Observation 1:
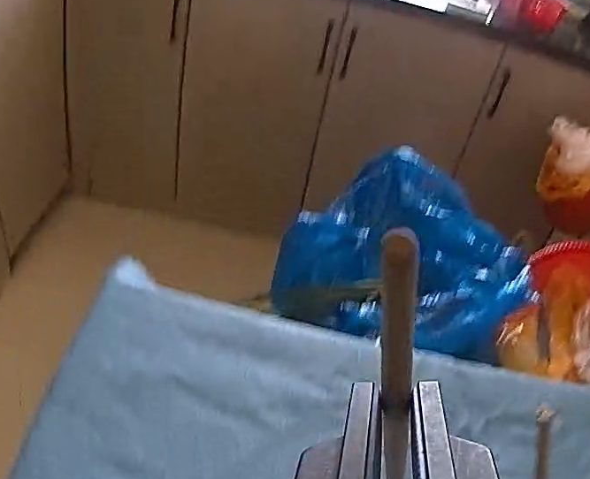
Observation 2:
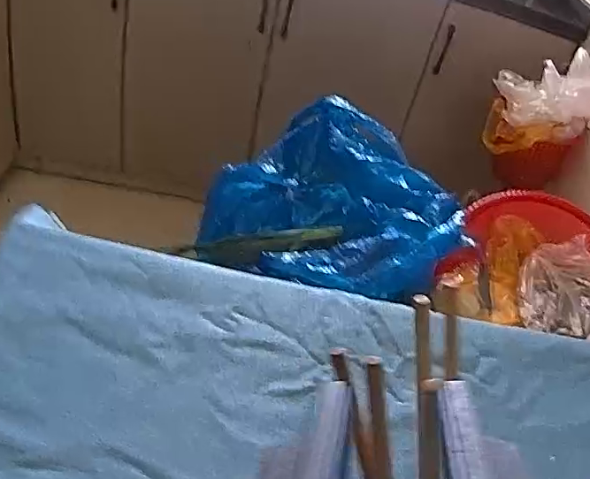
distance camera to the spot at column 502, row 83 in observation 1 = 1.17 m.
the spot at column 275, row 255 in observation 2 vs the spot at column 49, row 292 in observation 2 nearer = The spot at column 49, row 292 in observation 2.
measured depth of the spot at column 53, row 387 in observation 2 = 0.34 m.
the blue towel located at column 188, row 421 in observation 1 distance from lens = 0.39 m.
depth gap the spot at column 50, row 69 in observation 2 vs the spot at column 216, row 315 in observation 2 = 0.91 m.
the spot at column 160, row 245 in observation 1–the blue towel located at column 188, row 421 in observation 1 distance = 1.19 m.
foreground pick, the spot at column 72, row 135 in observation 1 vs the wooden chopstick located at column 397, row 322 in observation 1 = The wooden chopstick located at column 397, row 322 in observation 1.
